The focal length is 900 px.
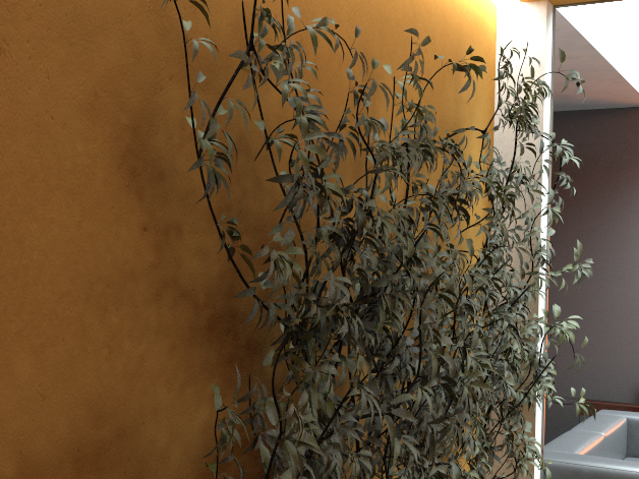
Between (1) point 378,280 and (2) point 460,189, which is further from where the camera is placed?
(2) point 460,189

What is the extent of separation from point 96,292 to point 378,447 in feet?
3.79

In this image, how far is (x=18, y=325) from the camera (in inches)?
73.2

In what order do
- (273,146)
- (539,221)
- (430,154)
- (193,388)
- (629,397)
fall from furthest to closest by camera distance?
(629,397) > (539,221) > (430,154) > (273,146) > (193,388)

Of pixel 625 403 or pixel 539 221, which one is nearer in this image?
pixel 539 221

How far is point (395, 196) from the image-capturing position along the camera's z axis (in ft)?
10.9

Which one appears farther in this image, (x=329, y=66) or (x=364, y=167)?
(x=364, y=167)

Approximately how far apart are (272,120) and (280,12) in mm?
332

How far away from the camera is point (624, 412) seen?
21.0ft

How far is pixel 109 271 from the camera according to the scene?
2097mm

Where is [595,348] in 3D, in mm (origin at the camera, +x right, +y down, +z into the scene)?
(2264, 893, 7375)

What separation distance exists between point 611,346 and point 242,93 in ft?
18.2

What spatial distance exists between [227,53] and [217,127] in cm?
44

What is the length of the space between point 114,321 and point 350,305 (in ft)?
2.47

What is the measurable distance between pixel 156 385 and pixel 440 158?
6.68ft

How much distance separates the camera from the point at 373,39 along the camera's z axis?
3320 mm

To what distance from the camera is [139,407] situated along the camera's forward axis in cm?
219

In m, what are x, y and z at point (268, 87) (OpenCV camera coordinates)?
(-0.15, -0.45, 2.69)

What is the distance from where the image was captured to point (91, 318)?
2045 millimetres

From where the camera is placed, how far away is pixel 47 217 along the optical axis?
1.93 m

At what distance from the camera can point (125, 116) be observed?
2.14 meters

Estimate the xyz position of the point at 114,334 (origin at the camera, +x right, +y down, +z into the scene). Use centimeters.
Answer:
(-48, 22, 211)

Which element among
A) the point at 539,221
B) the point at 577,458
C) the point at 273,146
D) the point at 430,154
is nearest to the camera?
the point at 273,146
